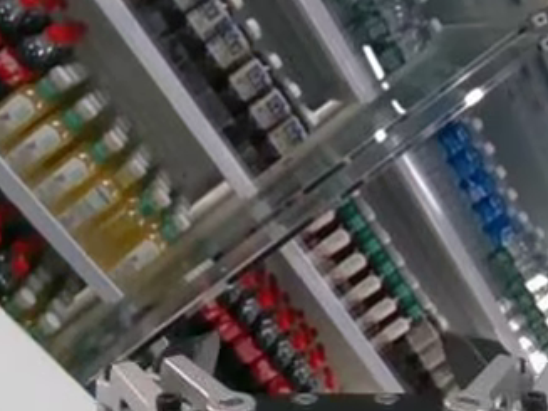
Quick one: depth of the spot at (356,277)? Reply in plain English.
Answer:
133 cm from the camera.
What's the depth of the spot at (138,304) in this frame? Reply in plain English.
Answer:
110 cm.
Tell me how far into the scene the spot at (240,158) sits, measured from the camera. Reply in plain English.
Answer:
That's 118 cm.
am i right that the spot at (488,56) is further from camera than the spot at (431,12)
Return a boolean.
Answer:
false
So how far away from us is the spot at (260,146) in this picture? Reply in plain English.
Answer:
Estimated at 121 cm.
